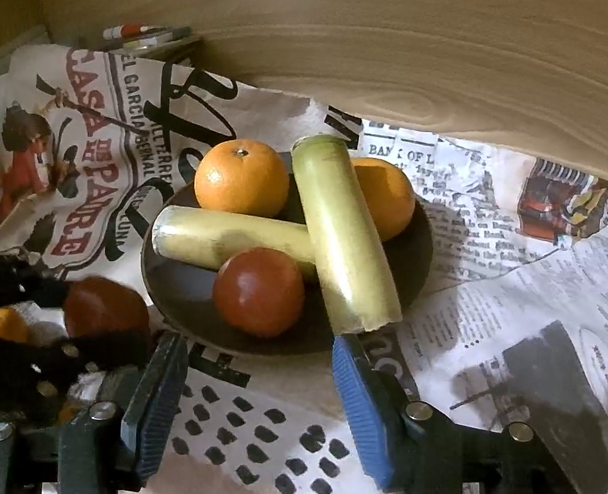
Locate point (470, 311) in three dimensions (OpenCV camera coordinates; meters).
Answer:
(0.103, 0.039, 0.201)

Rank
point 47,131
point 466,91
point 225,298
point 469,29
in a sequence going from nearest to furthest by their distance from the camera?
point 225,298 < point 469,29 < point 466,91 < point 47,131

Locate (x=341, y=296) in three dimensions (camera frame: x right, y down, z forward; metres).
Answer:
(0.017, 0.022, 0.161)

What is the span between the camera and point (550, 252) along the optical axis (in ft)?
0.788

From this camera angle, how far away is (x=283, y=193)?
9.48 inches

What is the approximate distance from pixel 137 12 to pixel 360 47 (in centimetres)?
25.5

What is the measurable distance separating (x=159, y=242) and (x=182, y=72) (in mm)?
151

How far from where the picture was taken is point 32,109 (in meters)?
0.277

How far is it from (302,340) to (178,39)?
31.7 cm

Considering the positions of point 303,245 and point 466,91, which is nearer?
point 303,245

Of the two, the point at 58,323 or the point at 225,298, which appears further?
the point at 58,323

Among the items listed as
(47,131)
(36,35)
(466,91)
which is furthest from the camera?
(36,35)

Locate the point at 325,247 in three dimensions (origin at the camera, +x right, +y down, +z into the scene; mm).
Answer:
(10, 0, 171)

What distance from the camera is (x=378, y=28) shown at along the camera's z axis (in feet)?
0.855

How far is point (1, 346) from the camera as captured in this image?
9.9cm

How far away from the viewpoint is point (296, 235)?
0.661 ft

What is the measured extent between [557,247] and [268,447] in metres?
0.261

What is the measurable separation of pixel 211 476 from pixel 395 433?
0.114 metres

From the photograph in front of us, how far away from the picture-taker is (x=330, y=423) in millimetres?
160

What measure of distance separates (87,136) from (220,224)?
8.23 inches

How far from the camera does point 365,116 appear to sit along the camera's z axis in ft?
1.065

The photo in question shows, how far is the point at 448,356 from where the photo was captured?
0.183m

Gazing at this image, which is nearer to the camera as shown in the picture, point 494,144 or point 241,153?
point 241,153
